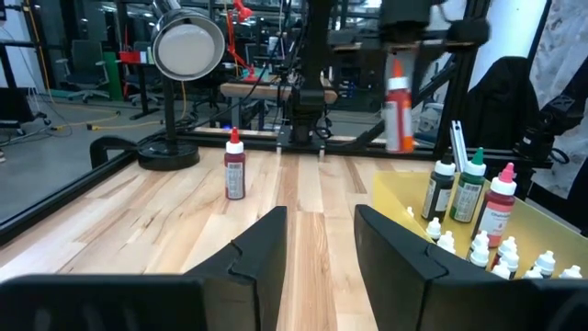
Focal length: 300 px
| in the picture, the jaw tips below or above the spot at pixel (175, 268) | above |
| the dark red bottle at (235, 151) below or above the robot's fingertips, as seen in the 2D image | above |
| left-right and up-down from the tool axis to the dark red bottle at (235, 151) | left: 10.9 centimeters, down: 8.3 centimeters |
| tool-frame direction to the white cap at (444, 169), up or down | down |
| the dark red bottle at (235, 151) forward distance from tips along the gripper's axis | 36.4 centimeters |
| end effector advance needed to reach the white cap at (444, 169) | 32.6 centimeters |
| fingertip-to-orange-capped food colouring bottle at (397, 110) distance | 31.4 centimeters |
